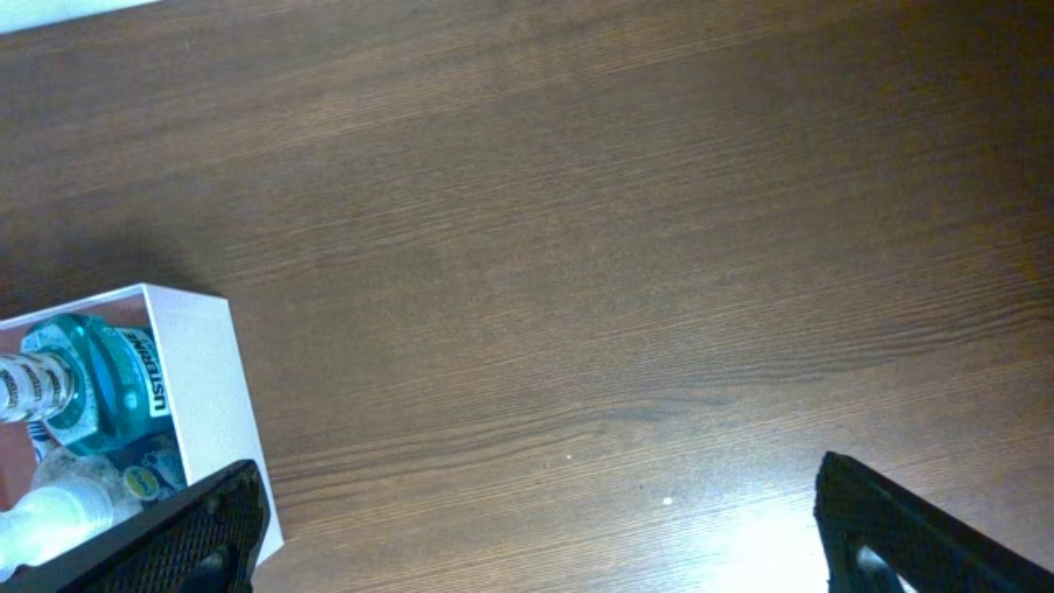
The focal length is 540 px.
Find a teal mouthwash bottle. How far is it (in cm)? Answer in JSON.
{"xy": [83, 384], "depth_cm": 27.7}
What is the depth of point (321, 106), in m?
0.429
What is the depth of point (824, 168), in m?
0.425
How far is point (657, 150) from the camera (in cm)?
42.6
